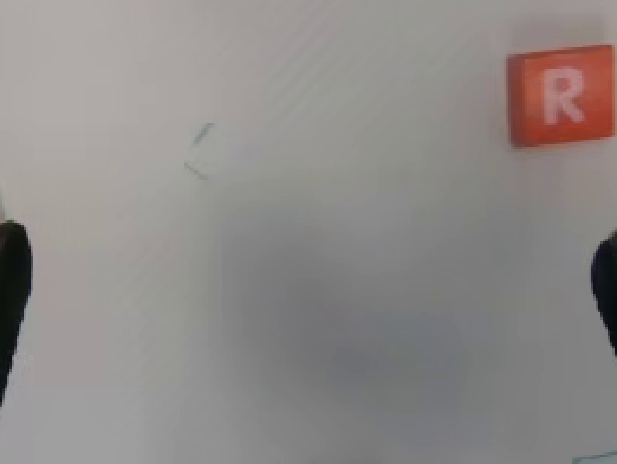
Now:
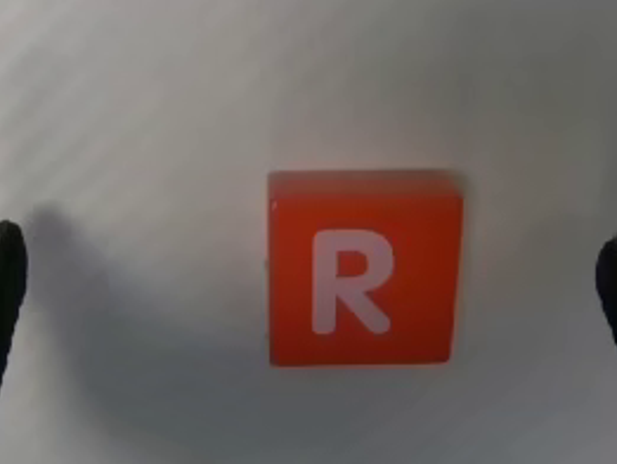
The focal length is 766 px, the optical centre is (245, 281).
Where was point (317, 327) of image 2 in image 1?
[549, 121]
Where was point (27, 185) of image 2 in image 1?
[386, 77]
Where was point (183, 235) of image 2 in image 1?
[465, 96]
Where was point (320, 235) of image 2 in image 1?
[548, 72]
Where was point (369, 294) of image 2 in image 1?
[573, 101]
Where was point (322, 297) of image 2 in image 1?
[550, 104]
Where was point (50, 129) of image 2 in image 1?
[399, 45]
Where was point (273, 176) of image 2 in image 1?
[510, 58]
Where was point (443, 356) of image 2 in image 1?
[612, 131]
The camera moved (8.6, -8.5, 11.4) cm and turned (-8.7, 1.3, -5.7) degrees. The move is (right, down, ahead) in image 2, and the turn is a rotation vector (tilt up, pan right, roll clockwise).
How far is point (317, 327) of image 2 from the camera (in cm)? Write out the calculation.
Same point in image 1: (549, 121)
Lens distortion: small
With the camera's turn undone = (549, 121) rotated by (8.7, -1.3, 5.7) degrees = (562, 29)
Parallax in y = 29 - 327 = -298 px
Pixels from centre = 29 - 281 = -252 px
Depth = (focal length × move down - pixels from centre × move ahead) / parallax = (766 × (-8.5) - (-252) × 11.4) / (-298) = (-6511 - (-2872.8)) / (-298) = -3638.2 / (-298) = 12.2 cm
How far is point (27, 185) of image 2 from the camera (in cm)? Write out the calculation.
Same point in image 1: (386, 77)
Lens distortion: small
With the camera's turn undone = (386, 77) rotated by (8.7, -1.3, 5.7) degrees = (402, -37)
Parallax in x = 402 - 27 = 375 px
Pixels from centre = 402 - 245 = 157 px
Depth = (focal length × move right - pixels from centre × move ahead) / parallax = (766 × 8.6 - 157 × 11.4) / 375 = (6587.6 - 1789.8) / 375 = 4797.8 / 375 = 12.8 cm
